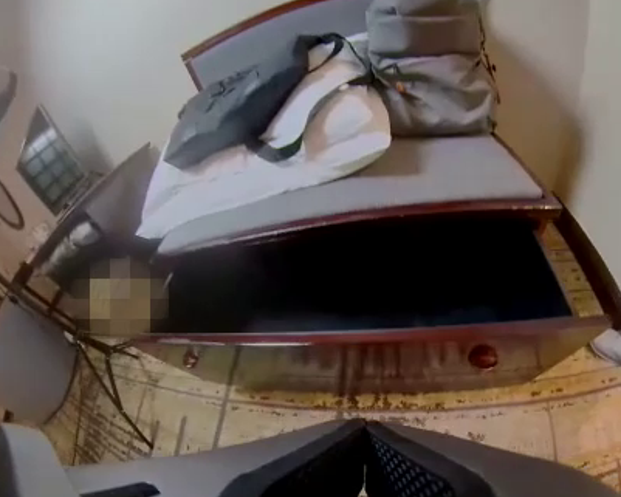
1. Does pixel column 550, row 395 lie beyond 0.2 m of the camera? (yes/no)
Yes
